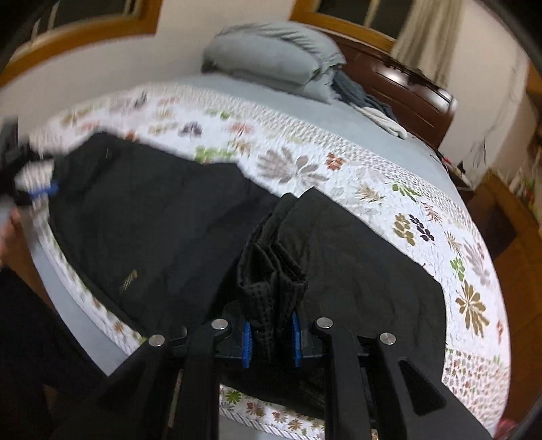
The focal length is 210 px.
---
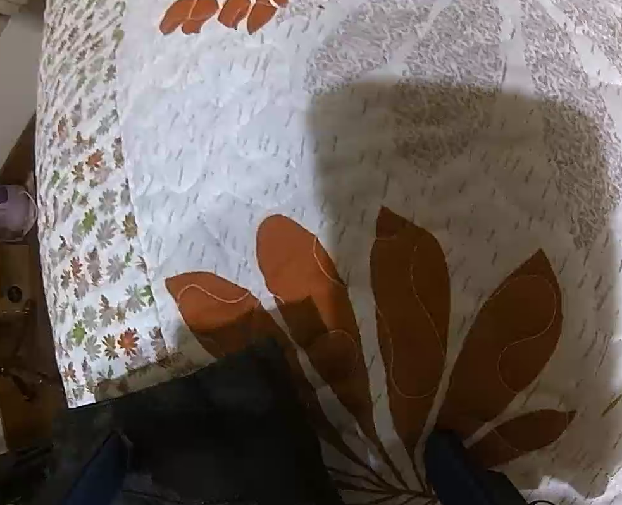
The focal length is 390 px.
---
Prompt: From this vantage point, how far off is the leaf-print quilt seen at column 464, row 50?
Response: roughly 114 millimeters

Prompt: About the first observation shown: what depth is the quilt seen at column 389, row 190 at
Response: roughly 480 millimeters

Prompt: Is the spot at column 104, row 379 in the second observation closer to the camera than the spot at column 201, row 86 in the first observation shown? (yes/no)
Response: yes

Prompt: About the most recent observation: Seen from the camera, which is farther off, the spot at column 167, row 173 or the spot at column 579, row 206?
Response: the spot at column 167, row 173

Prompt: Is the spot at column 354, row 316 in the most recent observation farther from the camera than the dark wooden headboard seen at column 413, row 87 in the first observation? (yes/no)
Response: no

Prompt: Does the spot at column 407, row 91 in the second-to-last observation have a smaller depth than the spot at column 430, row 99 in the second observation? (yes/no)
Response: no

